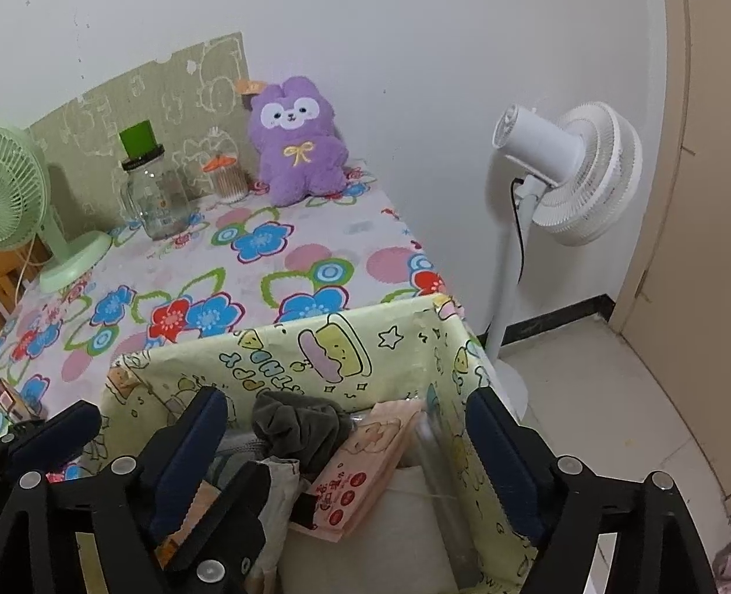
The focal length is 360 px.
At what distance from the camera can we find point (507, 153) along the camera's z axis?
551 millimetres

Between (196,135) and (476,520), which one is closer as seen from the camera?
(476,520)

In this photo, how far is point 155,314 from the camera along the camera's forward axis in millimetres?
356

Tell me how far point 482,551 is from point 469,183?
0.720 meters

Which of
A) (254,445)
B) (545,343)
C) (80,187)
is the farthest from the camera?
(545,343)

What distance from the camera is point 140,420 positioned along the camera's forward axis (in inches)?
6.72

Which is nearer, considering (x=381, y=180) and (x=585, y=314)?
(x=381, y=180)

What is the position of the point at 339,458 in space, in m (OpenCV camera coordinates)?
(-0.013, 0.085, 0.175)

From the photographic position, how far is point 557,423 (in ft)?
3.019

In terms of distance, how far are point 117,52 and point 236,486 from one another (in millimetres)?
684

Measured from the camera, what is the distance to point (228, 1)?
405mm

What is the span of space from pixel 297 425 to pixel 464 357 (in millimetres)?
91

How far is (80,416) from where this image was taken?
112 mm

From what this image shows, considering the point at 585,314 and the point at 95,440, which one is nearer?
the point at 95,440

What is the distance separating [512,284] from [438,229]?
0.206 m

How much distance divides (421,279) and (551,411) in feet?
2.872

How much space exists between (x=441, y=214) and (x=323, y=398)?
0.641 meters

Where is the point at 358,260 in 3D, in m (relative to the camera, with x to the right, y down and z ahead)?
(-0.007, -0.040, 0.385)

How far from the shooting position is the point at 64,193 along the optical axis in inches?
20.17

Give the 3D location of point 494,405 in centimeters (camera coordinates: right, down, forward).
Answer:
(4.0, 3.3, 10.1)

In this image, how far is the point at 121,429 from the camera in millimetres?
153

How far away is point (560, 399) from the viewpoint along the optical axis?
97.7 centimetres

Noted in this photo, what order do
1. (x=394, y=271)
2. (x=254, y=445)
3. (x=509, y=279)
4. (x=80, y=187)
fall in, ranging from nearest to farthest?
(x=254, y=445), (x=394, y=271), (x=80, y=187), (x=509, y=279)
